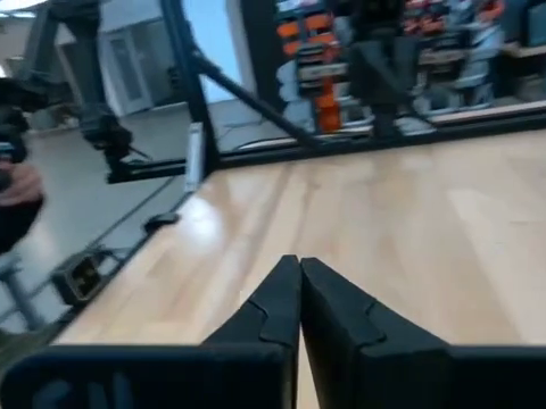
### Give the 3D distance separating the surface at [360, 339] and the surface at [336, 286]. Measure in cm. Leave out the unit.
2

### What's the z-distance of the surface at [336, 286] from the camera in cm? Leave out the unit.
8

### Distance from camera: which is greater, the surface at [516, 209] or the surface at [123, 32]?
surface at [123, 32]

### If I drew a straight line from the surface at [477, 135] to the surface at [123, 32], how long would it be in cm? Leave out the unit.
412

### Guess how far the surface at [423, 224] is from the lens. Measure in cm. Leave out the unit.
45

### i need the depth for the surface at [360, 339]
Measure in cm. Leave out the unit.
6

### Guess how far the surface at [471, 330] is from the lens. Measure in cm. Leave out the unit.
29

